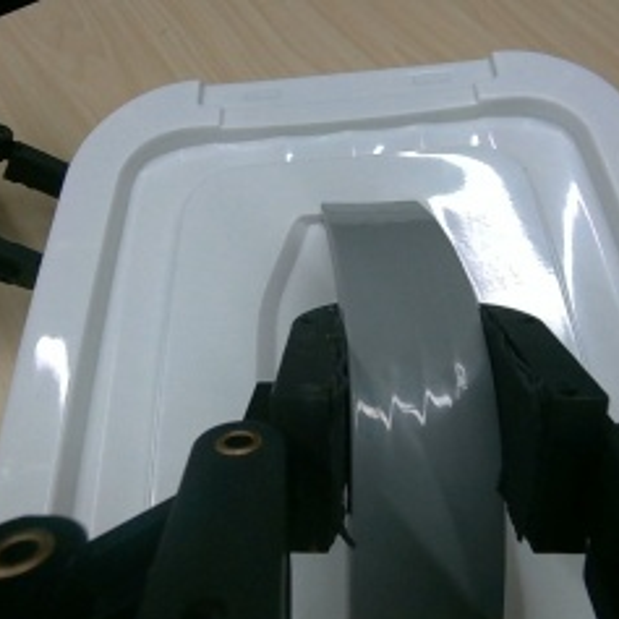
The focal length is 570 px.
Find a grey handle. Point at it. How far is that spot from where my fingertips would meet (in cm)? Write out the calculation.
Where the fingertips would meet: pixel (406, 346), depth ≈ 11.2 cm
Grey handle: pixel (406, 340), depth ≈ 8.9 cm
Ahead = object depth - fingertip depth = 8.9 - 11.2 = -2.3 cm
Right of the fingertips ≈ -0.2 cm
Down from the fingertips ≈ -0.2 cm
Distance = √(ahead² + right² + down²) = √((-2.3)² + (-0.2)² + (-0.2)²) = 2.3 cm
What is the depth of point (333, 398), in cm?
7.5
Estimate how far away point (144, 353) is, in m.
0.14
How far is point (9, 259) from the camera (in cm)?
26.0
